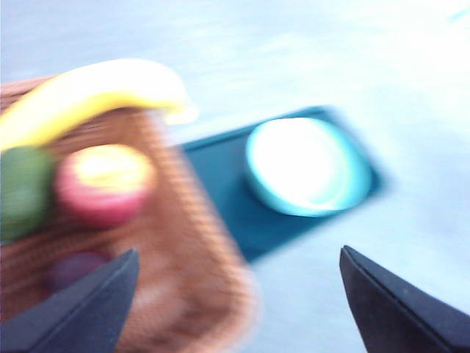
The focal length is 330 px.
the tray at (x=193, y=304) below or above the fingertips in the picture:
below
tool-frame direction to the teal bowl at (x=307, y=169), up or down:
down
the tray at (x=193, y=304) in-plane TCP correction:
1.7 inches left and 5.3 inches down
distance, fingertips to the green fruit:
8.5 inches
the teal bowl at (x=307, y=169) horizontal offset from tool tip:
3.1 inches right
